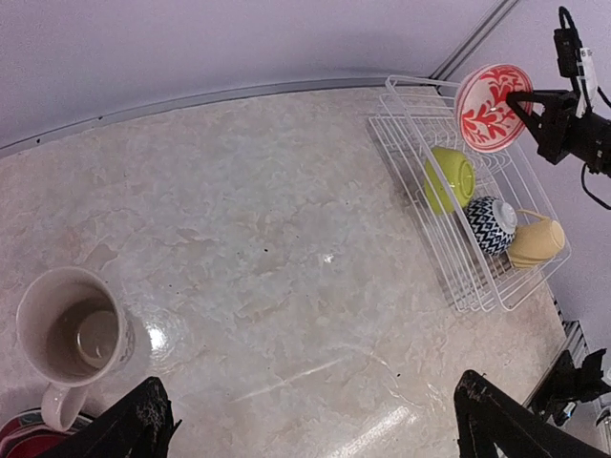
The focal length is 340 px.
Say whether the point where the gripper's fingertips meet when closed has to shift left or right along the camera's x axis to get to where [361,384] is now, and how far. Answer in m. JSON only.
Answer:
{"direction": "right", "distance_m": 0.070}

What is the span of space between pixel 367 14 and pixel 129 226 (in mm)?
501

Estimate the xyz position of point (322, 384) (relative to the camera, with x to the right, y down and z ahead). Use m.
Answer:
(0.019, 0.190, 0.386)

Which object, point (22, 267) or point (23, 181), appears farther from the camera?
point (23, 181)

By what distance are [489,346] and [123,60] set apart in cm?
72.2

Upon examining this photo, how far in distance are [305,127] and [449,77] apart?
50.8cm

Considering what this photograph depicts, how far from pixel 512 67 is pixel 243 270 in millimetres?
399

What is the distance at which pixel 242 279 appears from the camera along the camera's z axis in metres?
0.404

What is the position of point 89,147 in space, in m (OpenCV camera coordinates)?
(-0.301, -0.114, 0.391)

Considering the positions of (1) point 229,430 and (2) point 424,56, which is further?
(2) point 424,56

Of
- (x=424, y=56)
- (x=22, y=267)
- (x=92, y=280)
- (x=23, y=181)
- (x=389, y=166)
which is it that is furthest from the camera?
(x=424, y=56)

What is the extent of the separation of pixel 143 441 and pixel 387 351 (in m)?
0.402

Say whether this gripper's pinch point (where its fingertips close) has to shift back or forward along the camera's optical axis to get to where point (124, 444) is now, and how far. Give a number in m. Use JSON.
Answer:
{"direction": "back", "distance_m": 0.028}

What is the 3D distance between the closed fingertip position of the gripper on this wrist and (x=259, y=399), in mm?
302

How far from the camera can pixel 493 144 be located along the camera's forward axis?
36.3 cm

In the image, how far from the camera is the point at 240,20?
40.4 centimetres

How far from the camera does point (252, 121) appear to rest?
50.4 centimetres

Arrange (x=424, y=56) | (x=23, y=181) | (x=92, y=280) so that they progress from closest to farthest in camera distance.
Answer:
(x=92, y=280) → (x=23, y=181) → (x=424, y=56)

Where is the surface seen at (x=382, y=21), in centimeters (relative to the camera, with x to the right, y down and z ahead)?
(13.8, -37.9, 52.4)

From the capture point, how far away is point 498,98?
32.9cm

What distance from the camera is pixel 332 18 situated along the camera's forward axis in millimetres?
475

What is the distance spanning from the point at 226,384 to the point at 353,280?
21.8 cm

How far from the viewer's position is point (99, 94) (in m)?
0.400

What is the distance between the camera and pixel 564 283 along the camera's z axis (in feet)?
2.147

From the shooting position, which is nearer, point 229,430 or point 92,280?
point 92,280

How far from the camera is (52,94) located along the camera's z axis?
0.345 meters

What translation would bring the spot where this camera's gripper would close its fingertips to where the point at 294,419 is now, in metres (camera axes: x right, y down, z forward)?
(-0.016, 0.174, 0.262)
